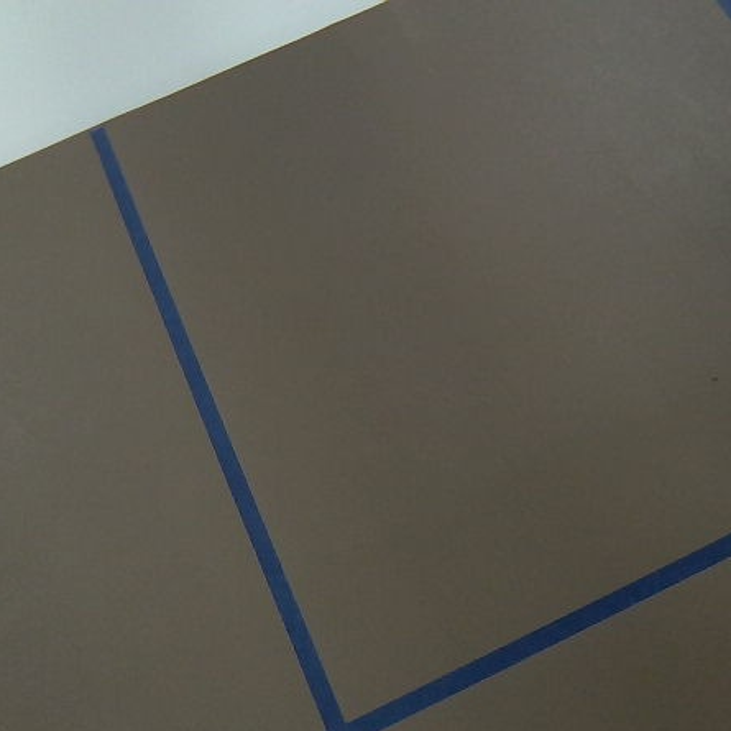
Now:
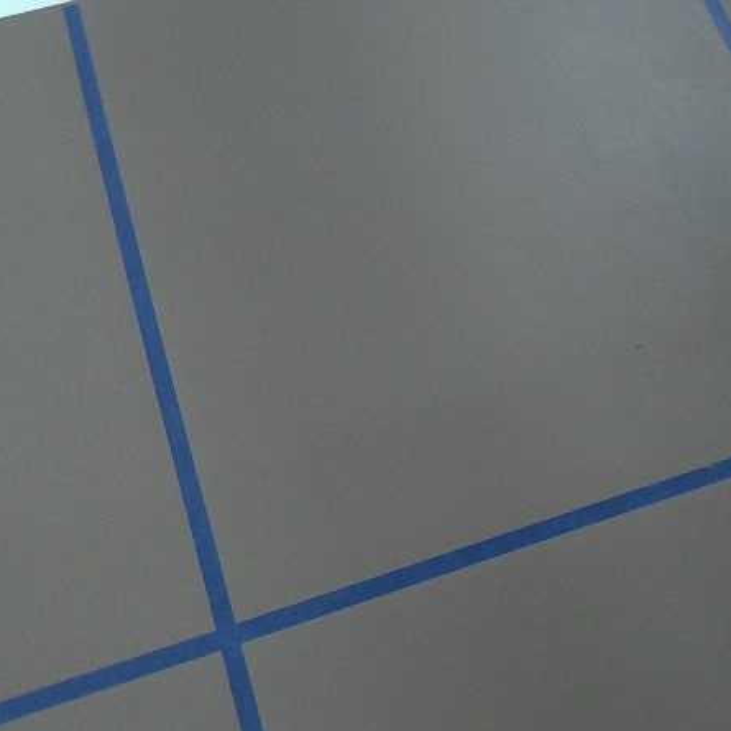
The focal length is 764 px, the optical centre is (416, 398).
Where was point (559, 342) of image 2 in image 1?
[630, 386]
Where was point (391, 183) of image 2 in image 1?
[434, 250]
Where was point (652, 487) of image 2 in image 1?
out of view
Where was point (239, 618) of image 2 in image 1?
[348, 717]
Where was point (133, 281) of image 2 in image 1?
[197, 390]
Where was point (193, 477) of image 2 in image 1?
[282, 579]
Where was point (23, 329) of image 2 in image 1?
[99, 454]
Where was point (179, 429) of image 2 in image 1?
[262, 532]
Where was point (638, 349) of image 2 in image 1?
[714, 380]
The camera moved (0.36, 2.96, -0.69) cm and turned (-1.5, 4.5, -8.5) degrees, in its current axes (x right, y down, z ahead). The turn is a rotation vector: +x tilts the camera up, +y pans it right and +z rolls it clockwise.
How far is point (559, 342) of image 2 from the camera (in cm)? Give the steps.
Match in image 1: (630, 386)
Lens distortion: small
With the camera's turn undone = (630, 386) rotated by (1.5, -4.5, 8.5) degrees = (568, 393)
Shift in y = 393 − 342 = 51 px
Pixels from centre = 393 − 398 = -5 px
Depth = (focal length × move down − pixels from centre × move ahead) / shift = (764 × 2.96 − (-5) × (-0.69)) / 51 = (2261.44 − 3.45) / 51 = 2257.99 / 51 = 44.3 cm
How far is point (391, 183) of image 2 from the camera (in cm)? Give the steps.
Match in image 1: (434, 250)
Lens distortion: small
With the camera's turn undone = (434, 250) rotated by (1.5, -4.5, 8.5) degrees = (397, 229)
Shift in y = 229 − 183 = 46 px
Pixels from centre = 229 − 398 = -169 px
Depth = (focal length × move down − pixels from centre × move ahead) / shift = (764 × 2.96 − (-169) × (-0.69)) / 46 = (2261.44 − 116.61) / 46 = 2144.83 / 46 = 46.6 cm
